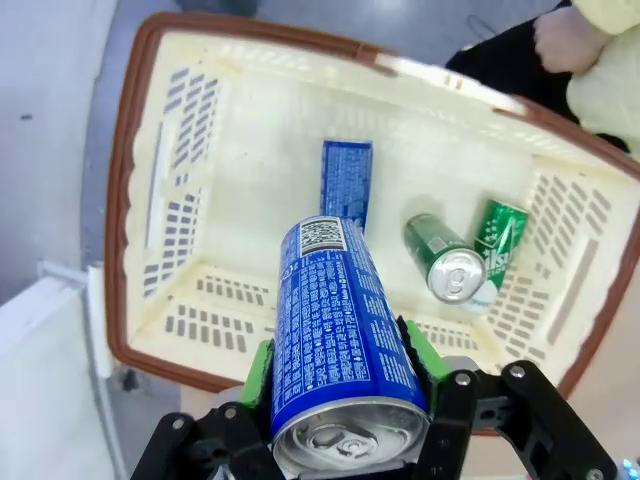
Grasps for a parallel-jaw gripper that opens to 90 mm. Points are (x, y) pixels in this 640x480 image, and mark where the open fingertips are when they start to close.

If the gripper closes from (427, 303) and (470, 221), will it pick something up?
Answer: Yes

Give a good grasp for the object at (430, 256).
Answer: [[416, 288], [478, 238]]

